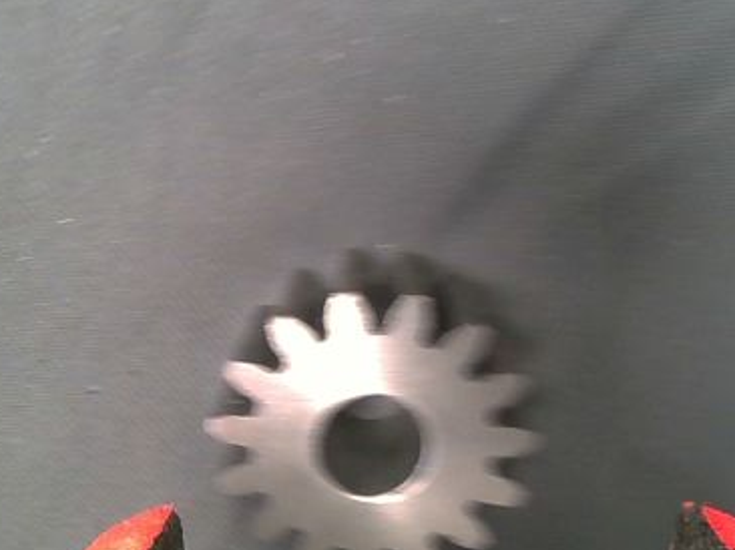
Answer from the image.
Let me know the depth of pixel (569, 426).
I'd estimate 12.5 cm.
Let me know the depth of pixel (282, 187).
I'd estimate 11.7 cm.
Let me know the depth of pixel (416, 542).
I'd estimate 11.1 cm.
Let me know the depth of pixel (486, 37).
I'd estimate 11.2 cm.
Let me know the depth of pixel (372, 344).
I'd estimate 10.5 cm.
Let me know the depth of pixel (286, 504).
I'd estimate 11.2 cm.
